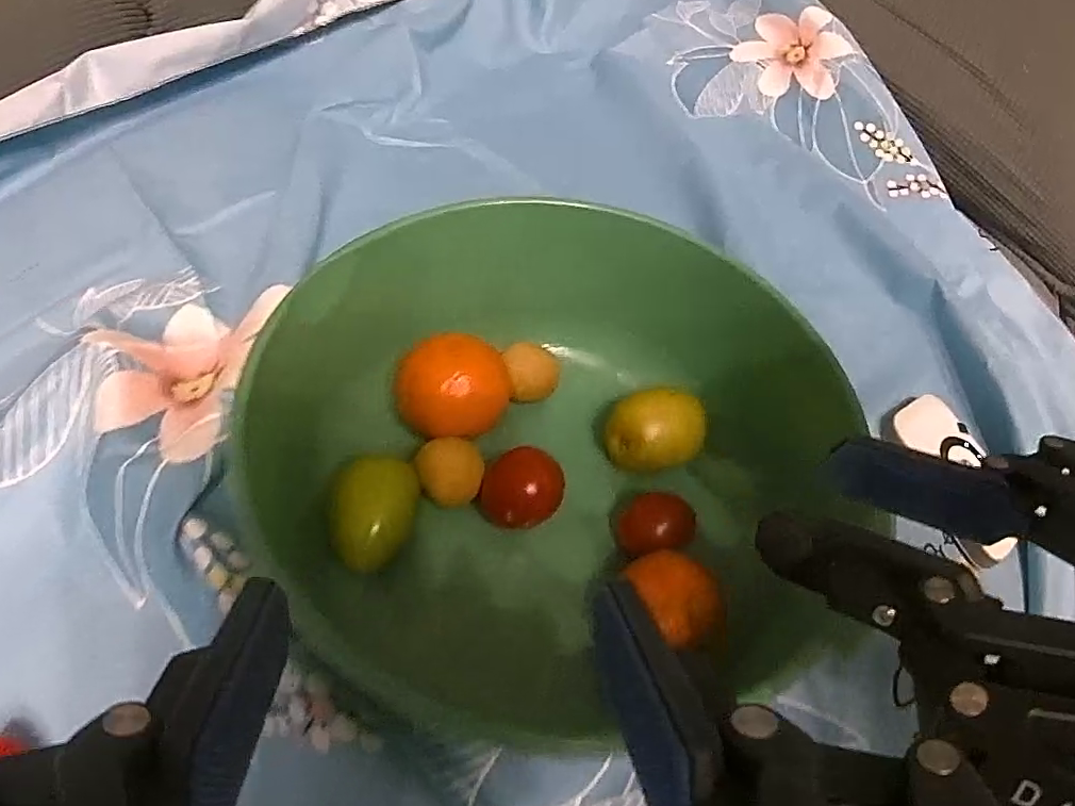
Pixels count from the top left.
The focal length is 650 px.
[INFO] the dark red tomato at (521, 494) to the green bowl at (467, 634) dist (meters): 0.054
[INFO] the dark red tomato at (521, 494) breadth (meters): 0.029
